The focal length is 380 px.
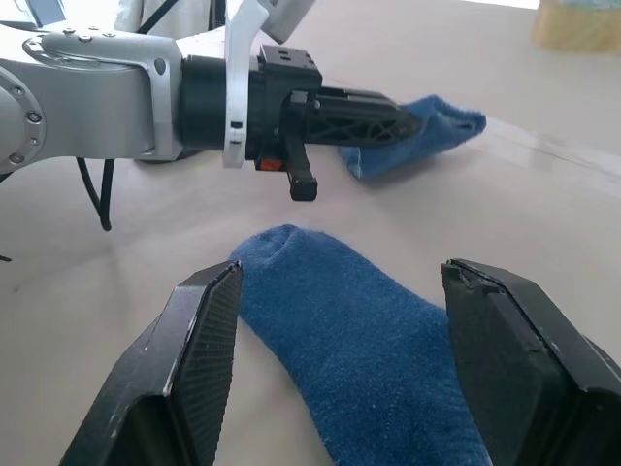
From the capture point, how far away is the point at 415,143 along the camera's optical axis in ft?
0.81

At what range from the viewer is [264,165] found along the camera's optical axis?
8.82 inches

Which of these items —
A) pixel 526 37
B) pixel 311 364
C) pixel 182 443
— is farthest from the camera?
pixel 526 37

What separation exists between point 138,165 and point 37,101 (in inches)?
6.84

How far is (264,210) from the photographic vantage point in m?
0.27

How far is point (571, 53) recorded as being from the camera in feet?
1.42

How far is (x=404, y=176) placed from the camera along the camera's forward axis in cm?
28.4

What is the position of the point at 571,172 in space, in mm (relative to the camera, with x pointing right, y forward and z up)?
(191, 270, 44)

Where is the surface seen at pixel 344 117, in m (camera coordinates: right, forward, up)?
(0.022, 0.214, 0.065)

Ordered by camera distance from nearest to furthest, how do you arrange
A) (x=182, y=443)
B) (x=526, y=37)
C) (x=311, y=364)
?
(x=182, y=443) < (x=311, y=364) < (x=526, y=37)

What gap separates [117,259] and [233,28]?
0.16 m

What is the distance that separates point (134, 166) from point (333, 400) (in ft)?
0.90

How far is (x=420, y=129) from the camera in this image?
24.0cm

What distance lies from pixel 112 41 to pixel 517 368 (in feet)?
0.66

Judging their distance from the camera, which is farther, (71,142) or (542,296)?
(71,142)

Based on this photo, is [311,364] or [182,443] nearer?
[182,443]

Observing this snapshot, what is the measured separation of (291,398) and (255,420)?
18 mm

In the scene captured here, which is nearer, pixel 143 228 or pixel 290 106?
pixel 290 106

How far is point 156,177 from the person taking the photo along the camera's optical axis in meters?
0.32

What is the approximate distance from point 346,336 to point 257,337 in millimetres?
48

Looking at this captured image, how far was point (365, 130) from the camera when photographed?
0.22 metres

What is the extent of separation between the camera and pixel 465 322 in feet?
0.28

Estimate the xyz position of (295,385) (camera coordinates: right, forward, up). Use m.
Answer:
(-0.005, 0.172, -0.069)
